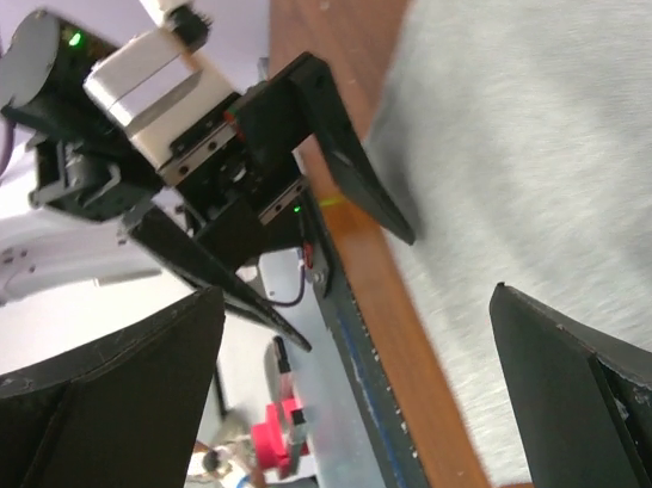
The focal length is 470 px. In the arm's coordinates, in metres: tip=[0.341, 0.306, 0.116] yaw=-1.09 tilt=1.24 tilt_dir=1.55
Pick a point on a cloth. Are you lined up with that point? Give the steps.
Cloth: pixel (566, 122)
Where the gripper would land, going straight down: (586, 247)
Gap right in the image ≈ -0.019 m
Gap up in the image ≈ 0.045 m
Image right, in the arm's axes = (cos(yaw), sin(yaw)) = (cos(-1.09), sin(-1.09)) = (0.462, -0.887)
Image up, in the arm's axes = (-sin(yaw), cos(yaw)) = (0.887, 0.462)
Move = gap right × image right + gap up × image up = -0.019 × (0.462, -0.887) + 0.045 × (0.887, 0.462) = (0.031, 0.038) m
Target = tip + move = (0.341, 0.306) + (0.031, 0.038) = (0.372, 0.344) m
Distance to move = √(0.031² + 0.038²) = 0.049 m
Lined up (within 0.02 m)? 0.049 ≥ 0.02, so no
